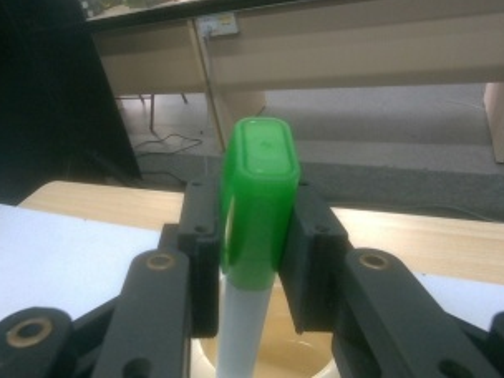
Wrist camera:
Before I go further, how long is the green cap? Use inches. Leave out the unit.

1.8

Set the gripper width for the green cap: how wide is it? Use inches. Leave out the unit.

0.7

